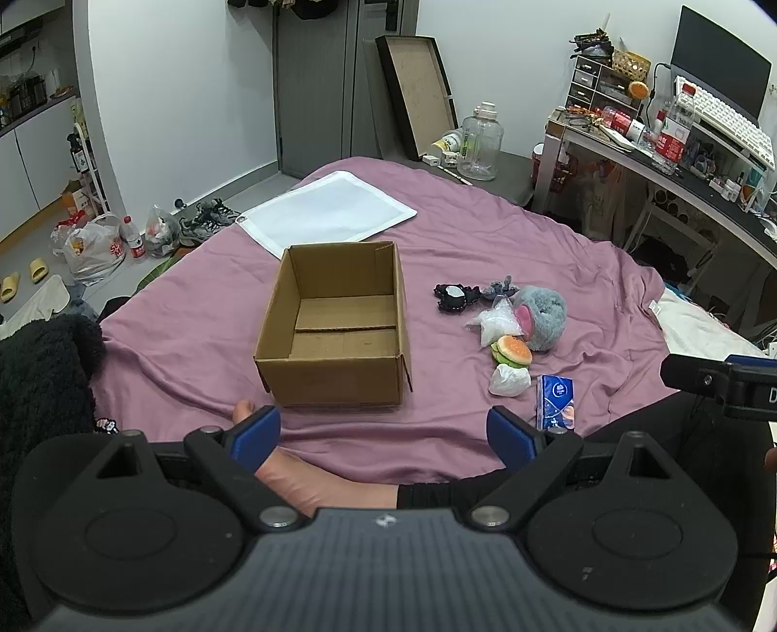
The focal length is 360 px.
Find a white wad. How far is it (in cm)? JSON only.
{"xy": [507, 380], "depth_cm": 40.4}
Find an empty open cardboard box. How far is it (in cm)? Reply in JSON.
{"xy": [334, 326], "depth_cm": 49.2}
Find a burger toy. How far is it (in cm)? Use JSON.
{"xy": [513, 350], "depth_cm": 43.9}
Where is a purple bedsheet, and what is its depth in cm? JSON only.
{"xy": [485, 243], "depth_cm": 65.4}
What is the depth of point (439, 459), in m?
0.371
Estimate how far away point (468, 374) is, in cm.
44.3
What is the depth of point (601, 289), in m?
0.595
